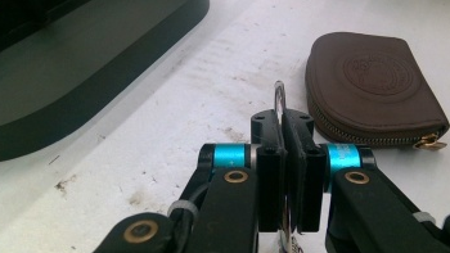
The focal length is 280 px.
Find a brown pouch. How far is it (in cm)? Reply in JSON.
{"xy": [374, 108], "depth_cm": 18.2}
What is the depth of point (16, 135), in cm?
17.5
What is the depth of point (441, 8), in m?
0.319
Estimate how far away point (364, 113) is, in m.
0.179
